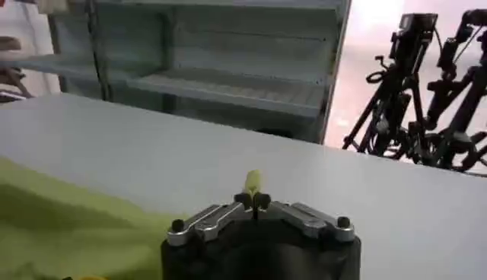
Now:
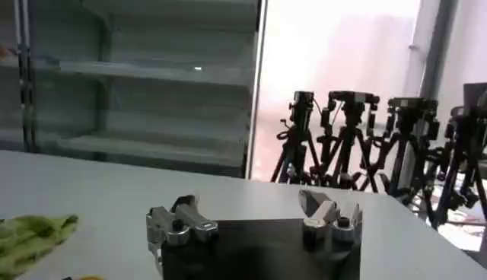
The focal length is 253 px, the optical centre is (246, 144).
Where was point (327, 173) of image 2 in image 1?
[434, 132]
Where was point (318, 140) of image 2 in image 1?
[429, 87]
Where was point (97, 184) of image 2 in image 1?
[140, 143]
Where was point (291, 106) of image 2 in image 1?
[394, 37]
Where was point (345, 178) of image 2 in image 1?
[460, 140]
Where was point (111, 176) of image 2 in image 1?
[159, 131]
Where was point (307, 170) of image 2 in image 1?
[406, 127]
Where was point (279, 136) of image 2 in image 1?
[370, 79]
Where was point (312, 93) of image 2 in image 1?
[435, 17]
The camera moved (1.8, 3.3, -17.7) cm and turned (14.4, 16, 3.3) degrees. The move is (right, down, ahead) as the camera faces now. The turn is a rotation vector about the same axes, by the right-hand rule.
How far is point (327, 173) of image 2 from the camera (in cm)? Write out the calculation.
Match in image 1: (434, 132)
Lens distortion: small
With the camera's turn undone = (434, 132) rotated by (-14.4, -16, -3.3) degrees = (344, 186)
Shift in x = 344 - 327 = 17 px
Pixels from centre = 344 - 246 = 98 px
Depth = (focal length * move right - pixels from centre * move ahead) / shift = (253 * 1.8 - 98 * (-17.7)) / 17 = (455.4 - (-1734.6)) / 17 = 2190 / 17 = 128.8 cm
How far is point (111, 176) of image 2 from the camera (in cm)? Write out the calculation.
Match in image 1: (159, 131)
Lens distortion: small
With the camera's turn undone = (159, 131) rotated by (-14.4, -16, -3.3) degrees = (67, 207)
Shift in x = 67 - 111 = -44 px
Pixels from centre = 67 - 246 = -179 px
Depth = (focal length * move right - pixels from centre * move ahead) / shift = (253 * 1.8 - (-179) * (-17.7)) / (-44) = (455.4 - 3168.3) / (-44) = -2712.9 / (-44) = 61.7 cm
